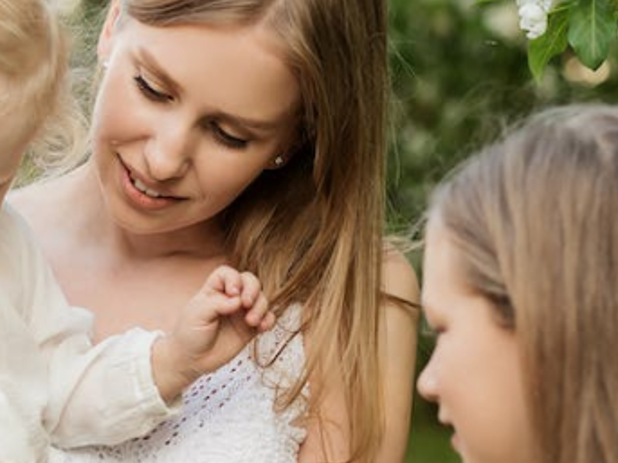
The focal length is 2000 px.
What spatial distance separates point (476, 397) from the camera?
1.73m

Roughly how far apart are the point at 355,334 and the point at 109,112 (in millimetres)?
399

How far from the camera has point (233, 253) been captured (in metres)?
2.58

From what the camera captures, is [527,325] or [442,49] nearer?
[527,325]

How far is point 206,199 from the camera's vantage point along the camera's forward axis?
7.87 feet

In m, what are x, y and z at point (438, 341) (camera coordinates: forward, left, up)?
(1.77, -0.11, -0.10)

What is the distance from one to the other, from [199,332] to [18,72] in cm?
37

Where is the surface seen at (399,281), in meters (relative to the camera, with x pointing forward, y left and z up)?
(2.50, -0.11, -0.06)

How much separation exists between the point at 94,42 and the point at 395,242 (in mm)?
560

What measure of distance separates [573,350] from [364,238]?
2.67 ft

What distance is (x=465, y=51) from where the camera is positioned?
27.2 ft

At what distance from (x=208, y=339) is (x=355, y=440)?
218 mm

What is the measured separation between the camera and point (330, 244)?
2.48 metres

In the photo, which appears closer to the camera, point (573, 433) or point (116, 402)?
point (573, 433)

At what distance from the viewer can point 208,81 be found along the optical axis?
233 cm

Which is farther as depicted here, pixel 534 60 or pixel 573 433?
pixel 534 60

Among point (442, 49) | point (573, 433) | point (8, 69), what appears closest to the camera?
point (573, 433)

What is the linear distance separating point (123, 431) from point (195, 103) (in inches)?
15.8

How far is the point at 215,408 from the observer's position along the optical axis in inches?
97.5

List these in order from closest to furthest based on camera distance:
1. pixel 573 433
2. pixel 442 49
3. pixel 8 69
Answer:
pixel 573 433 → pixel 8 69 → pixel 442 49

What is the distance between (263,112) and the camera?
7.79ft

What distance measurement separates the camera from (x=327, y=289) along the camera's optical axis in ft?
8.03

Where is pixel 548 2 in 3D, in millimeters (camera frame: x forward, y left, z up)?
(2257, -269, 256)
